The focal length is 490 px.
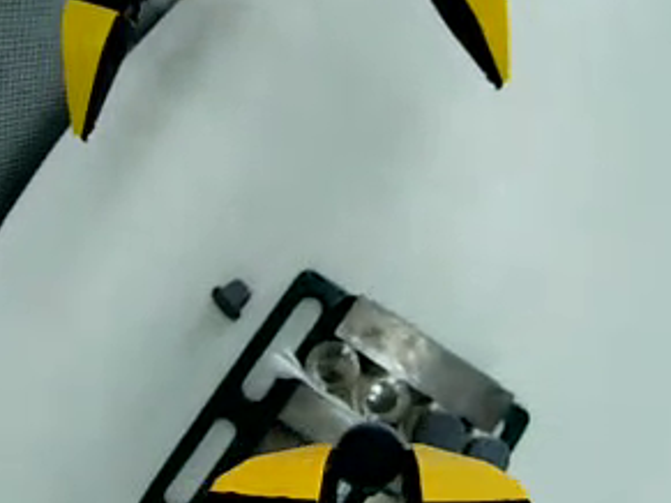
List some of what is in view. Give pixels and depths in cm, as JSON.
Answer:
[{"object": "stopper", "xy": [234, 301], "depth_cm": 22.5}]

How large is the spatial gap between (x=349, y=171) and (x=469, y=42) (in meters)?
0.103

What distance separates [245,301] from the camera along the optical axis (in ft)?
0.769

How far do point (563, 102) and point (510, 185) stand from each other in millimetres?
73

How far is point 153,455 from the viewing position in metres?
0.219

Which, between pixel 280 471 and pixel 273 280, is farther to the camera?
pixel 273 280

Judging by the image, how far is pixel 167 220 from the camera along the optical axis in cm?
24.5

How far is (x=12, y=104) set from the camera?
0.824 ft

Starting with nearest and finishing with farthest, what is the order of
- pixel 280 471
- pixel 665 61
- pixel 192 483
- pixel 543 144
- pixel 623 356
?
pixel 280 471 < pixel 192 483 < pixel 623 356 < pixel 543 144 < pixel 665 61

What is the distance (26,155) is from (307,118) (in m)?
0.188

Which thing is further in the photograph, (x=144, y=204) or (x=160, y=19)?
(x=160, y=19)

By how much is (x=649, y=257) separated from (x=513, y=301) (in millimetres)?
99

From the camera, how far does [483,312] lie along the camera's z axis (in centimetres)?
24.2

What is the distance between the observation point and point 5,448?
21.3 cm

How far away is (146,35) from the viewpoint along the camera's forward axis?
0.880 feet

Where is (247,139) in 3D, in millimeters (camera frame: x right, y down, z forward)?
(-47, -60, 256)

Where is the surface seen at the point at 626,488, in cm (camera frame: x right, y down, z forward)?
(16.5, 14.1, 22.3)

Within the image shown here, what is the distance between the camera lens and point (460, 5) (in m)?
0.161
